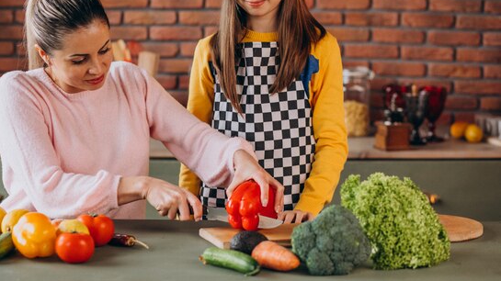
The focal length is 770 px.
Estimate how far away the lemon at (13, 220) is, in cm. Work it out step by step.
Endpoints: (24, 209), (2, 232)
True size: about 7.2 cm
Apparent size = sqrt((24 - 2)^2 + (232 - 209)^2) = 32 px
Distance from the camera = focal length * true size / apparent size = 770 * 7.2 / 32 = 173.2 cm
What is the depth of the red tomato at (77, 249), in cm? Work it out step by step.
Endpoints: (54, 248), (95, 248)
True size: about 8.3 cm
Apparent size = 95 - 54 = 41 px
Distance from the camera = focal length * true size / apparent size = 770 * 8.3 / 41 = 155.9 cm
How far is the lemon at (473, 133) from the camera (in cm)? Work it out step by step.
Endpoints: (473, 123), (473, 143)
True size: about 8.8 cm
Apparent size = 143 - 123 = 20 px
Distance from the camera = focal length * true size / apparent size = 770 * 8.8 / 20 = 338.8 cm
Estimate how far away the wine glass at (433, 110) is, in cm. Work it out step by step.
Endpoints: (434, 85), (434, 141)
True size: about 25.1 cm
Apparent size = 141 - 85 = 56 px
Distance from the camera = focal length * true size / apparent size = 770 * 25.1 / 56 = 345.1 cm
